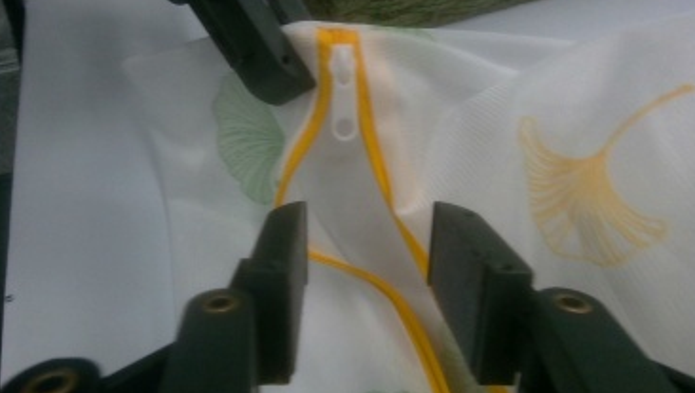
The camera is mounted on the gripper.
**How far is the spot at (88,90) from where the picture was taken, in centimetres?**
The depth is 21.4 centimetres.

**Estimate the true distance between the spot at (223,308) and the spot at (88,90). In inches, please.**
I'd say 8.1 inches.

